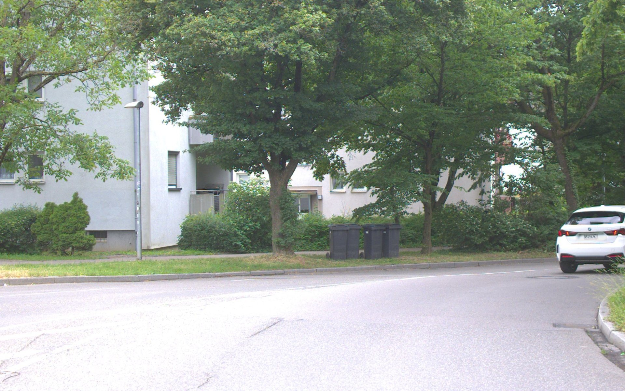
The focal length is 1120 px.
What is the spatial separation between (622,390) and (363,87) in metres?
17.4

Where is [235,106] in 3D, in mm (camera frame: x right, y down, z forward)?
(-1728, -1951, 25855)

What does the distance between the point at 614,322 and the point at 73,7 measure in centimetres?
2610

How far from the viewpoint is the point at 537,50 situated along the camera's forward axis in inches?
1340

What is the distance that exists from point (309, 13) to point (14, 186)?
63.3 feet

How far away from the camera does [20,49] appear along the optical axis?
1327 inches

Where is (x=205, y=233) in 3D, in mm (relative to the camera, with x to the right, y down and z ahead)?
(-3494, 1371, 37113)

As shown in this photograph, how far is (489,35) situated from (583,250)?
938 cm

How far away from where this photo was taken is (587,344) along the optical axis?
11.5 meters

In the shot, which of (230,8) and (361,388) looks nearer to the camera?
(361,388)

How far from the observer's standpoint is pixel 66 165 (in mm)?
38398

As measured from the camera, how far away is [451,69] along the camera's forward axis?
30811 mm

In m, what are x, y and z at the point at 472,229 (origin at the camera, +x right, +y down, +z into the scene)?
(4.78, 1.10, 32.92)

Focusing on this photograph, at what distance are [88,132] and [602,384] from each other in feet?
102

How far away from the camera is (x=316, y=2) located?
23.2 metres

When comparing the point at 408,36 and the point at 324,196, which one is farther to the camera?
the point at 324,196

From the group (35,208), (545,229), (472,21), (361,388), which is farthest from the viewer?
(35,208)

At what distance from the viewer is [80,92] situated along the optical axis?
126 ft

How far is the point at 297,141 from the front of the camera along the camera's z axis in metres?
26.1

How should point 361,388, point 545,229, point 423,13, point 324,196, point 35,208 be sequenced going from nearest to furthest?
point 361,388 → point 423,13 → point 545,229 → point 35,208 → point 324,196

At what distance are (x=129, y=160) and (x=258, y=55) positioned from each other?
10617 millimetres

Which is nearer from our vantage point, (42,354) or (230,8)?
(42,354)

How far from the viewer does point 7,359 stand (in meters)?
9.47
